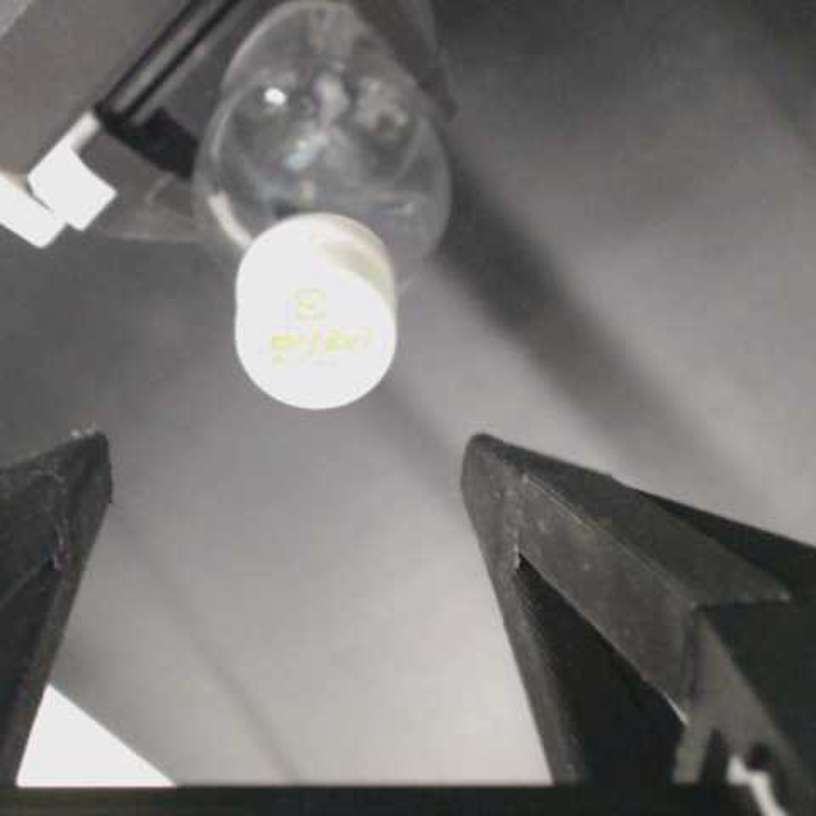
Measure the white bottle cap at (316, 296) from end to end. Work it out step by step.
Actual size: about 3.6 cm
Opposite edges: (316, 213), (316, 408)
Size in the image = 408 - 213 = 195 px
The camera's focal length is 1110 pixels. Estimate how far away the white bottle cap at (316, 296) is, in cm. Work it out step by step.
Distance = focal length * actual size / size in the image = 1110 * 3.6 / 195 = 20.5 cm
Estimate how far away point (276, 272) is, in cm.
19.5
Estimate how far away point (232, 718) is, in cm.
50.7
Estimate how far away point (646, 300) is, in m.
0.39
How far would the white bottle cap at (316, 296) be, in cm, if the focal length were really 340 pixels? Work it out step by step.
Distance = focal length * actual size / size in the image = 340 * 3.6 / 195 = 6.3 cm
